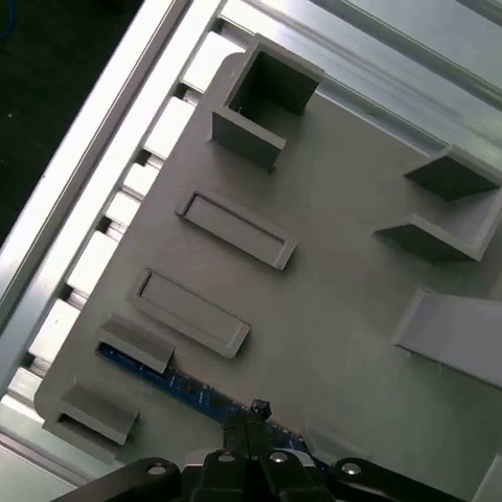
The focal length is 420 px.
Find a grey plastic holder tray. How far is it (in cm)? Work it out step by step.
Position in the image: (475, 194)
Opposite edges: (422, 256), (473, 157)
Size in the image = sqrt((473 - 422)^2 + (256 - 157)^2) = 111 px
Actual size ≈ 4.9 cm
Depth = focal length * actual size / size in the image = 420 * 4.9 / 111 = 18.5 cm
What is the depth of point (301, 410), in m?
0.206
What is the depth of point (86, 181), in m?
0.212
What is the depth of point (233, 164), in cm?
20.6
